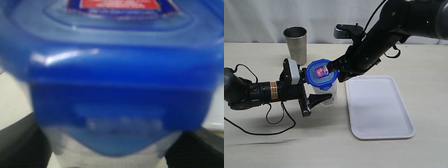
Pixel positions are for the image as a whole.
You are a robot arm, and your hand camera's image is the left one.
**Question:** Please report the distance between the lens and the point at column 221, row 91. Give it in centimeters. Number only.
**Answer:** 25.3

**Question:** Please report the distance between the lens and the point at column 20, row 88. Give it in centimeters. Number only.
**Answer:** 37.4

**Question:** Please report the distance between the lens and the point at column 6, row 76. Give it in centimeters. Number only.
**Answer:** 44.1

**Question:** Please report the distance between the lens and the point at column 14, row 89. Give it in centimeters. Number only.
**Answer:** 37.5

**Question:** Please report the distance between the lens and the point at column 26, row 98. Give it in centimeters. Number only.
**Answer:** 33.7

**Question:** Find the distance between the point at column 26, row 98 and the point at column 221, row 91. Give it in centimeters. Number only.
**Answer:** 33.5

